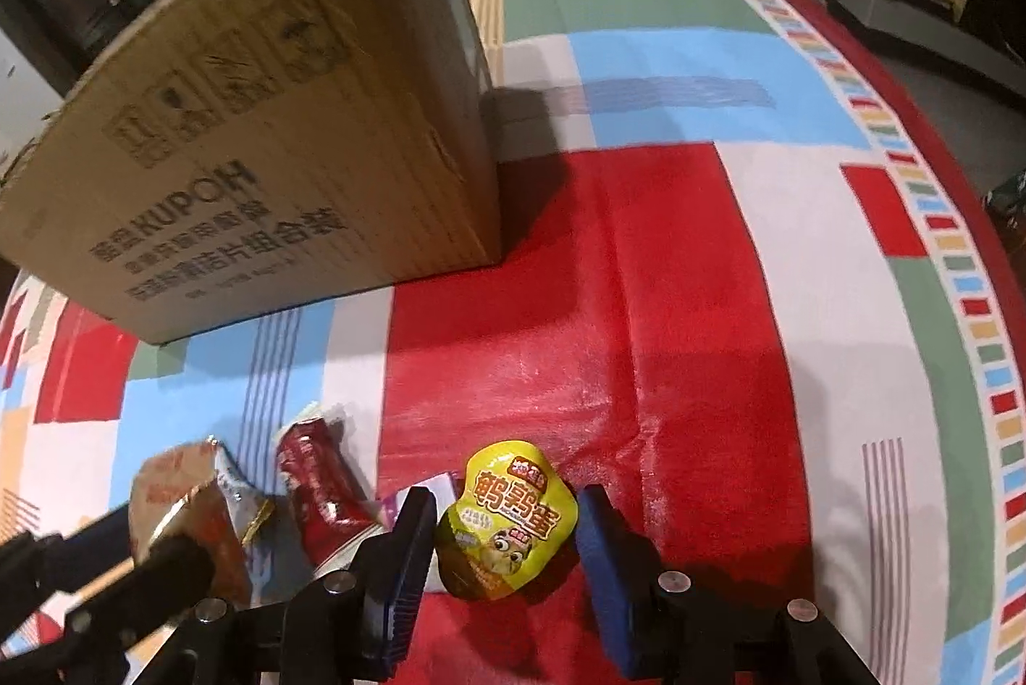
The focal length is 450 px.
If you stood beside the camera facing the same way as the lens, which side is the cardboard box located at 279,137 on, right or left?

Left

Does moving the cardboard box located at 279,137 to the image centre require increasing its x-coordinate?

Yes

